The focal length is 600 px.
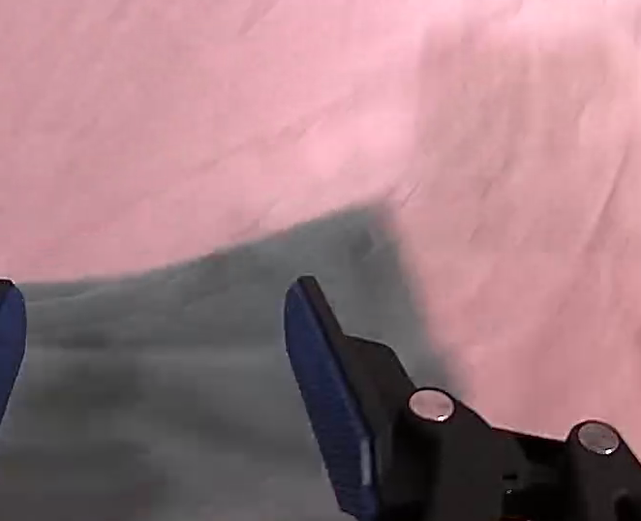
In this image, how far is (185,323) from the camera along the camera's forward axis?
0.676 feet

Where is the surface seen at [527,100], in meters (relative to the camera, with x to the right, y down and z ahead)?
(0.089, -0.061, 0.234)

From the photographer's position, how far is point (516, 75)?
0.238 metres

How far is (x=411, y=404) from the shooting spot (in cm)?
8.7

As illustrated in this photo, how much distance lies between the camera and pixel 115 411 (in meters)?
0.192

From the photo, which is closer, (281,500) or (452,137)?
(281,500)

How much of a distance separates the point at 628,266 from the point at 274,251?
13.8cm

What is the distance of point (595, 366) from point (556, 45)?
13.9cm

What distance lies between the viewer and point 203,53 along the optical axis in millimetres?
247

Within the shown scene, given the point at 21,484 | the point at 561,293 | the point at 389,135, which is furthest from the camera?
the point at 389,135

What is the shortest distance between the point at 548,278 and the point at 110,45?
214mm

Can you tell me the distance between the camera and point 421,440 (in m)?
0.083

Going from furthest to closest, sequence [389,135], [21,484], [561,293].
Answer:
[389,135]
[561,293]
[21,484]

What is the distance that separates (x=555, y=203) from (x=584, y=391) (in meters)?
0.071

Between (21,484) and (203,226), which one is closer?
(21,484)

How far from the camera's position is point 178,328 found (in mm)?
205

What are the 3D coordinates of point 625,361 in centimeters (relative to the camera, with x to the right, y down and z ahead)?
(11.3, 4.1, 19.7)

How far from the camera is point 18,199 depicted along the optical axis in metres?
0.232

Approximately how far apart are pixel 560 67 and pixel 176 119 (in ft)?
0.558

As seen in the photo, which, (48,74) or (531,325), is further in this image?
(48,74)

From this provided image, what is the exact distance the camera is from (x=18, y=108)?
24.4 cm

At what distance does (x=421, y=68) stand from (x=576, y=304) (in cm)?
11.5

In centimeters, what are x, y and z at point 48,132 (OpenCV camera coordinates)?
(-12.0, -5.5, 24.0)
